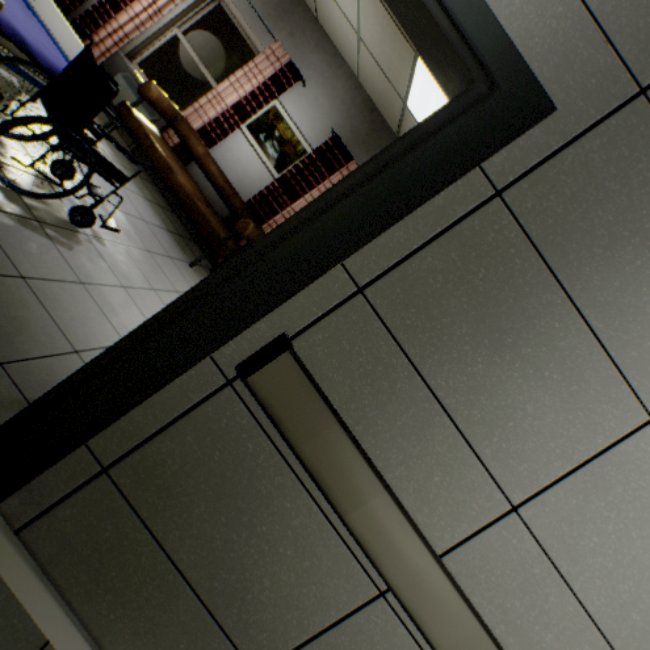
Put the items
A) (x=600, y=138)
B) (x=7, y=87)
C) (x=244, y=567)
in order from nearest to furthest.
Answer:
(x=600, y=138)
(x=244, y=567)
(x=7, y=87)

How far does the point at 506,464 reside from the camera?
124cm

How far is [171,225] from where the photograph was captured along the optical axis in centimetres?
578

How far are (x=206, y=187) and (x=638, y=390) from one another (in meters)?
6.21

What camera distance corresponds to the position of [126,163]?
5749 millimetres

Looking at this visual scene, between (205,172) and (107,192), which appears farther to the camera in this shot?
(205,172)

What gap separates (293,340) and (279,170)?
5506 millimetres

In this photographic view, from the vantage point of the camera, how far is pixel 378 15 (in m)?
4.33

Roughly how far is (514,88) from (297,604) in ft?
5.50

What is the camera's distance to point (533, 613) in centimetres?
125

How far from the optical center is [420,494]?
1.27 meters

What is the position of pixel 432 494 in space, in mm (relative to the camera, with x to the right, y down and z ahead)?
(333, 521, 1265)

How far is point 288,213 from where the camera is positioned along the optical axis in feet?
20.1

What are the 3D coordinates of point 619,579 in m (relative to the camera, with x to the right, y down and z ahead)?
(0.90, 0.78, 1.23)

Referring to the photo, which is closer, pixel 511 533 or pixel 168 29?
pixel 511 533

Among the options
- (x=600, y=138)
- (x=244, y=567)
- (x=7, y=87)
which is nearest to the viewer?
(x=600, y=138)

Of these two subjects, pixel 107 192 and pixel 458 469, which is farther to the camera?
pixel 107 192

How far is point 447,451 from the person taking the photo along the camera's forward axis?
1.26 meters

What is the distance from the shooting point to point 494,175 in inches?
47.9

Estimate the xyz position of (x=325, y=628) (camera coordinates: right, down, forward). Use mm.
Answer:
(2, 962, 1308)

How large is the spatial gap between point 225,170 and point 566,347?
6020 mm

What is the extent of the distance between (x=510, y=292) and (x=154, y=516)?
51.2 inches

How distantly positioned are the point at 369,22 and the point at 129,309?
13.1 feet
